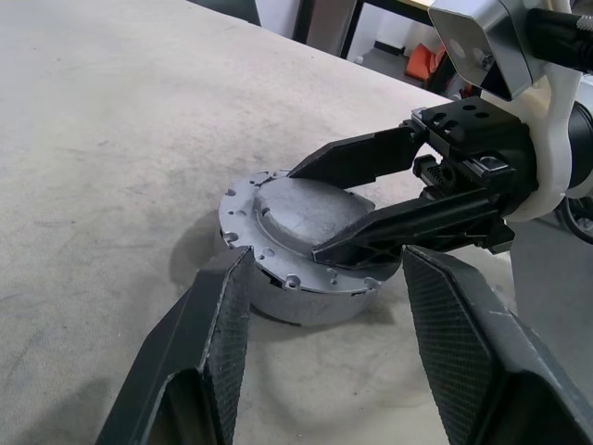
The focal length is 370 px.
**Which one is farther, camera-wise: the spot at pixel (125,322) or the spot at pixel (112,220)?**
The spot at pixel (112,220) sits farther back.

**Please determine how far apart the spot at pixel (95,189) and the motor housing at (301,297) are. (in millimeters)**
Straight line: 133 millimetres.

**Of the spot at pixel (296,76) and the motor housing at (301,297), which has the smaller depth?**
The motor housing at (301,297).

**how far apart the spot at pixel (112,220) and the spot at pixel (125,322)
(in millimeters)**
It's about 62 millimetres.

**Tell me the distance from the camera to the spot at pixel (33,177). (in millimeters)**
It's roughly 193 millimetres from the lens.

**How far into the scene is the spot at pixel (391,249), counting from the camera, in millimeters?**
Approximately 142 millimetres.

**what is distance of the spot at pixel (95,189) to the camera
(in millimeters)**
198 millimetres from the camera.

